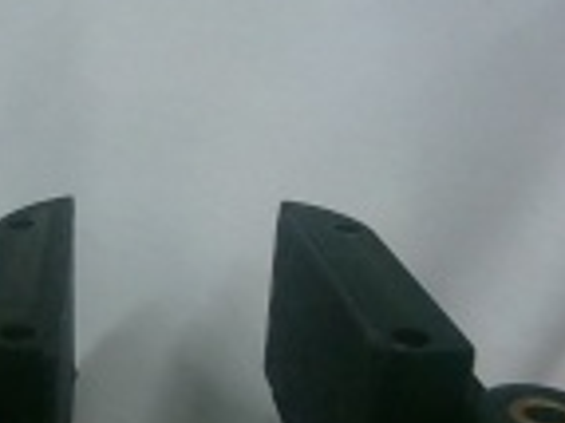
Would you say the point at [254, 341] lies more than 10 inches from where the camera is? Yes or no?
no

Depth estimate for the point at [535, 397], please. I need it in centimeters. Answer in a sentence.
The camera sees the point at [535, 397] at a depth of 7.6 centimeters.

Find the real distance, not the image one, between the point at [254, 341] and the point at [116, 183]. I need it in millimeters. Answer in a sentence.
distance from the point at [254, 341] to the point at [116, 183] is roughly 40 millimeters

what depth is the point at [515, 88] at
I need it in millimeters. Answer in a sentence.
The camera is separated from the point at [515, 88] by 157 millimeters.

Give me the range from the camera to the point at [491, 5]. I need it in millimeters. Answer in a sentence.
The range from the camera to the point at [491, 5] is 175 millimeters.

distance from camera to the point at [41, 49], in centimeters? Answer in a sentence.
Seen from the camera, the point at [41, 49] lies at a depth of 16.1 centimeters.

